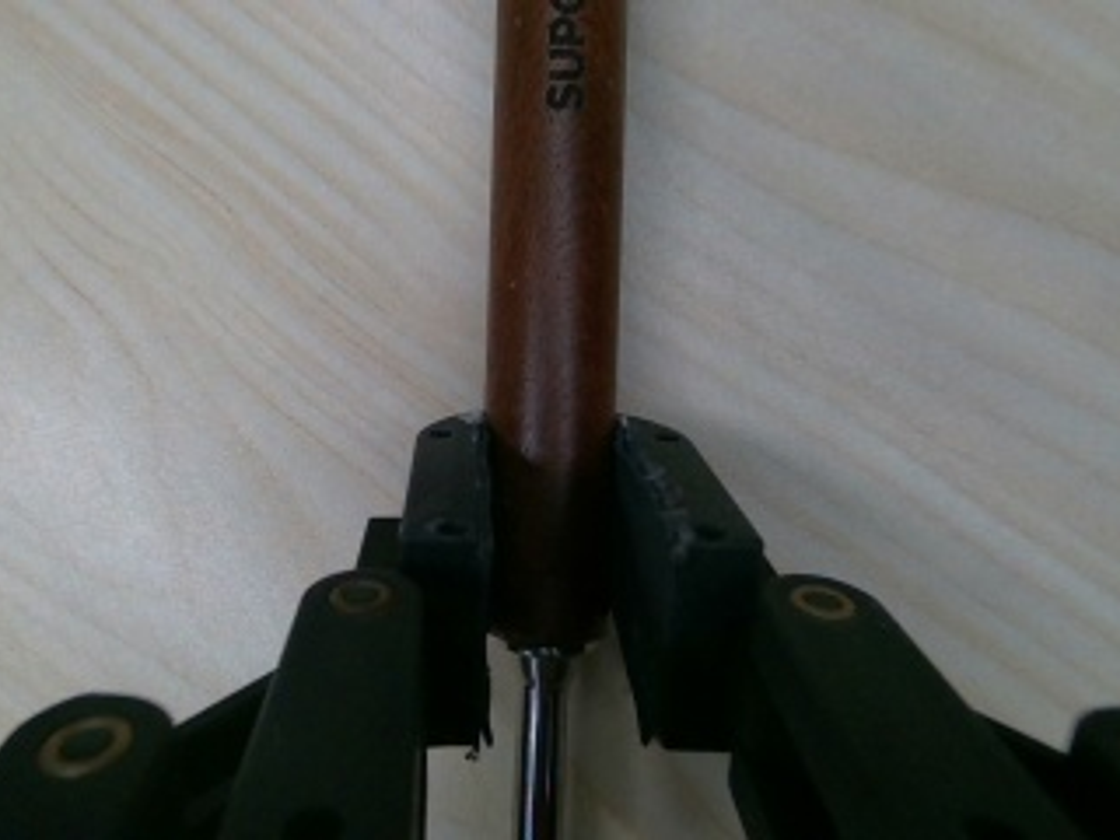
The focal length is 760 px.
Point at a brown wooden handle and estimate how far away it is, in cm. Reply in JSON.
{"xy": [530, 453], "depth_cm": 8.5}
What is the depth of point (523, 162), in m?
0.08
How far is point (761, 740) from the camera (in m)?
0.07
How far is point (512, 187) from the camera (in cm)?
8.5
